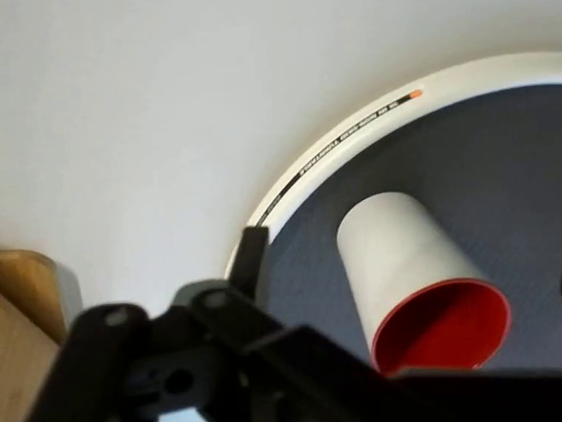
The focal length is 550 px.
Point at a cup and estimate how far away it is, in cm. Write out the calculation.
Position in the image: (433, 310)
Edge pixels: (355, 302), (475, 266)
Span in the image = sqrt((475 - 355)^2 + (302 - 266)^2) = 125 px
Real span: about 7.8 cm
Depth = focal length * real span / span in the image = 550 * 7.8 / 125 = 34.3 cm
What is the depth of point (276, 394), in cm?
9.1
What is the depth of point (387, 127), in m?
0.363
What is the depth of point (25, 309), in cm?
39.5
